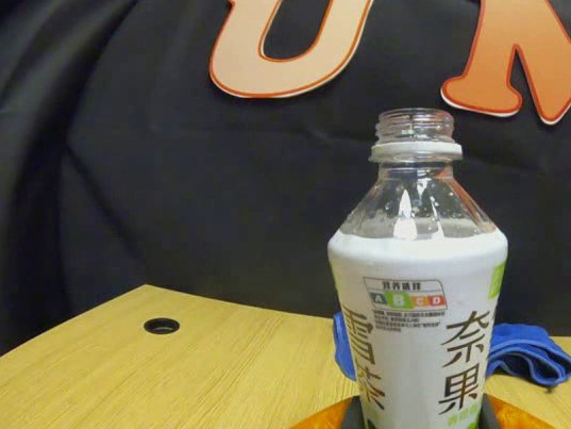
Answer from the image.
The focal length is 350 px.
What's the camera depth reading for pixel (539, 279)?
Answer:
414mm.
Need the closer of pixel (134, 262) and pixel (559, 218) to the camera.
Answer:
Pixel (559, 218).
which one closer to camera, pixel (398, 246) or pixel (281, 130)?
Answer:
Pixel (398, 246).
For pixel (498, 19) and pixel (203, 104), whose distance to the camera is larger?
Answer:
Pixel (203, 104).
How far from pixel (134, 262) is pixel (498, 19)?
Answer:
839mm.
